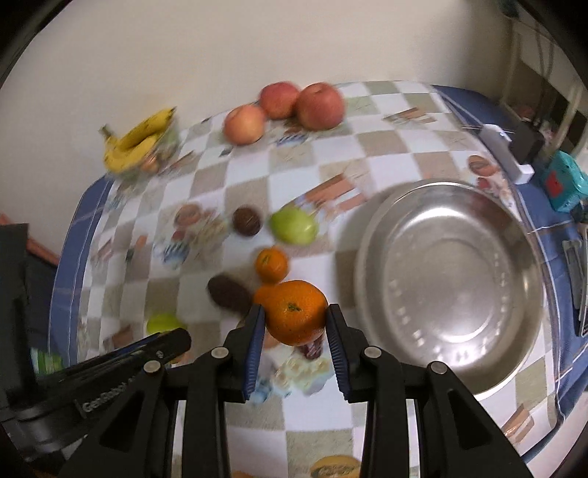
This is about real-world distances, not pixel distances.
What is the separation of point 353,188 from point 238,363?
24.1 centimetres

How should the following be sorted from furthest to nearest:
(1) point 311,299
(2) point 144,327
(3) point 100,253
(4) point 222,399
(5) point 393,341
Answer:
(3) point 100,253 → (2) point 144,327 → (5) point 393,341 → (1) point 311,299 → (4) point 222,399

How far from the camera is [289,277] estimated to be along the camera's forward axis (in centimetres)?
24.2

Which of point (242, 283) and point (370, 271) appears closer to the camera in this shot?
point (370, 271)

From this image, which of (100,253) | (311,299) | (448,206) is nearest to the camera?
(311,299)

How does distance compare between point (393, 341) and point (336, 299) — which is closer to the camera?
point (393, 341)

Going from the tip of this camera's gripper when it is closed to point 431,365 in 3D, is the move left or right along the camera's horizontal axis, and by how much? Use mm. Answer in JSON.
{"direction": "right", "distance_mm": 52}

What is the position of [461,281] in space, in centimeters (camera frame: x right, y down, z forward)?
(18.3, 3.1, 19.5)

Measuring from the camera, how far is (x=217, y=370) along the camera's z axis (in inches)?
2.72

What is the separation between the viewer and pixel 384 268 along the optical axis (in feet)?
0.709

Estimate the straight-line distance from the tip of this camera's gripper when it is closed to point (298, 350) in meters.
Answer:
0.100

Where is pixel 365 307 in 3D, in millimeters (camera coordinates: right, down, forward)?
(62, 46, 181)

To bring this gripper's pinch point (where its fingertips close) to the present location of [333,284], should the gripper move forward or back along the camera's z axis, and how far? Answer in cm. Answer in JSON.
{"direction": "forward", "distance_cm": 9.9}

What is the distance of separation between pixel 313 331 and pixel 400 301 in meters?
0.124

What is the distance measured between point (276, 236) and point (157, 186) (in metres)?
0.292

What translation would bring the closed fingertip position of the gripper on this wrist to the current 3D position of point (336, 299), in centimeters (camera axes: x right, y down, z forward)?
(4.2, 1.0, 9.2)

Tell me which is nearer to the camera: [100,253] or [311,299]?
[311,299]

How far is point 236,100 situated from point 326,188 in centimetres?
33.1

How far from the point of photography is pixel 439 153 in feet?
0.817

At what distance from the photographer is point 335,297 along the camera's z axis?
0.730 feet

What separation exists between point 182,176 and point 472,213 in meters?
0.451

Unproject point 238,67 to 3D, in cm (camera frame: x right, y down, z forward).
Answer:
(-11.0, -37.3, 33.2)

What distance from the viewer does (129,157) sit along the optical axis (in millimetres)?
349

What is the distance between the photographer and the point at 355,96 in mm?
346

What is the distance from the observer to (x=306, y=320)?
0.123m

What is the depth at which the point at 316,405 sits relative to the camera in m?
0.182

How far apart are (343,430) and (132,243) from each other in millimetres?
412
